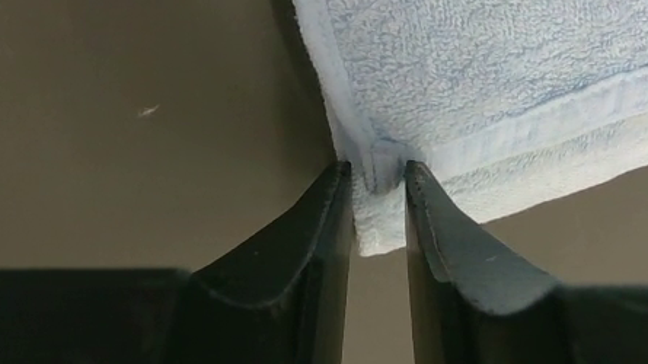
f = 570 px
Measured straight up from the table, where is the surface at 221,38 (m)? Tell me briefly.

Its height is 0.000 m.

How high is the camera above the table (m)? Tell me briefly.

It's 0.125 m up.

